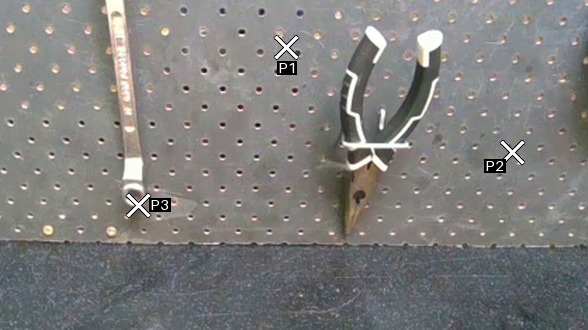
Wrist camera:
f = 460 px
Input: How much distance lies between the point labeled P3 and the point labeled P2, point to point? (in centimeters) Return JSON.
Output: {"result_cm": 29.6}
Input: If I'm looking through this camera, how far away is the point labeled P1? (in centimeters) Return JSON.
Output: {"result_cm": 32.1}
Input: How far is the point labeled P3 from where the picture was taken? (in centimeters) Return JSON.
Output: {"result_cm": 35.4}
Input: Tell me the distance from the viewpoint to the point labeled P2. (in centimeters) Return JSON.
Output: {"result_cm": 37.4}
